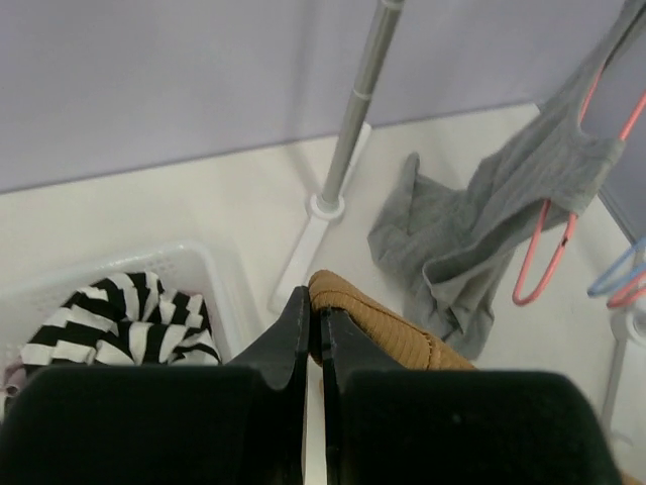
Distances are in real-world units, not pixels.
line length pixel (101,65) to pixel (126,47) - 39 millimetres
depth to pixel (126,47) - 448 millimetres
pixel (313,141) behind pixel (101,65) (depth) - 241 millimetres
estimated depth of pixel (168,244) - 472 millimetres
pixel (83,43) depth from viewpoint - 430 millimetres
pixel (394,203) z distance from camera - 633 millimetres
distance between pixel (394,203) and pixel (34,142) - 520 millimetres
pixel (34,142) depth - 527 millimetres
